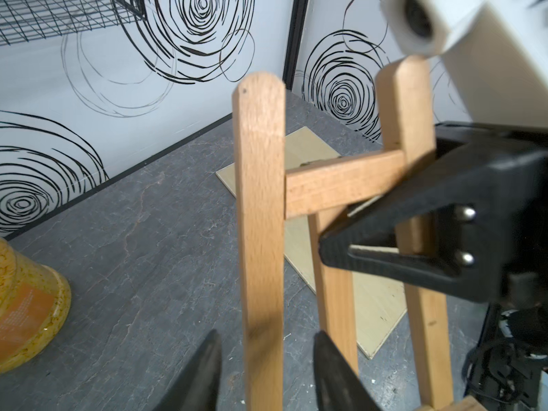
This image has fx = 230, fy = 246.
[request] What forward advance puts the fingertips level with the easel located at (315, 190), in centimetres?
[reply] 3.1 centimetres
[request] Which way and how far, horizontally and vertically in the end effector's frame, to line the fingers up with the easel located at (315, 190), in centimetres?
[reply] Right: 2.0 centimetres, then up: 4.9 centimetres
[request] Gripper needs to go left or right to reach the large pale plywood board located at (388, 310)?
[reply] Right
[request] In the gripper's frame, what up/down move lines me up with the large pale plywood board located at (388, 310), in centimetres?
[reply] Down: 24.4 centimetres
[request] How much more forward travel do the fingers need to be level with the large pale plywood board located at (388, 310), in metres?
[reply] 0.221 metres
